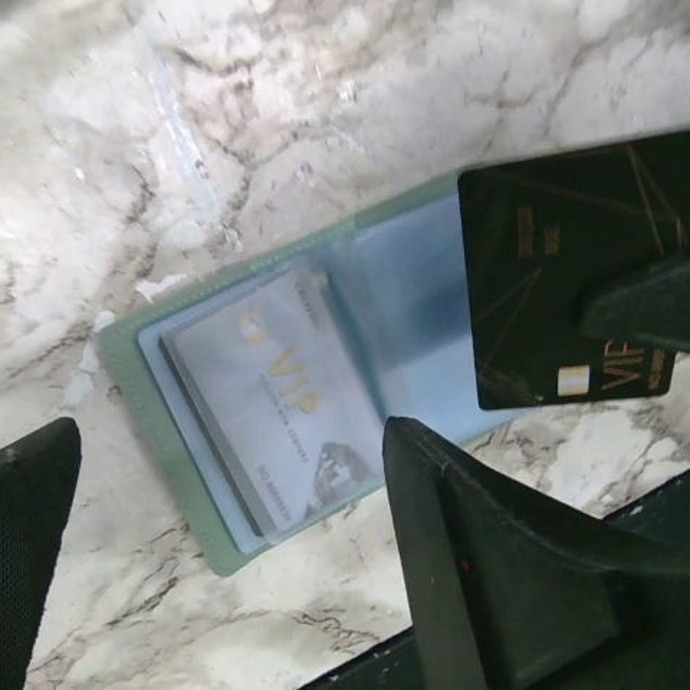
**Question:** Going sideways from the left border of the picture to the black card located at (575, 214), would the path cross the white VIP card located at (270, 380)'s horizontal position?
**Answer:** yes

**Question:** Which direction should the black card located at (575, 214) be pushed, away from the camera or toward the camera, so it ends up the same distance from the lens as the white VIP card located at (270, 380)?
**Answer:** away from the camera

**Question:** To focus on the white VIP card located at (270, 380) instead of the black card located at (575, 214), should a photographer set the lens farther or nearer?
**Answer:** farther

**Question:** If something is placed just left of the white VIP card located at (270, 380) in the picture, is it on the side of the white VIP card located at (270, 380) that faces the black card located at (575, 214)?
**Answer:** no

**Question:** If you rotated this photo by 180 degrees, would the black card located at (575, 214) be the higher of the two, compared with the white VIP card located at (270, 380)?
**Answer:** no

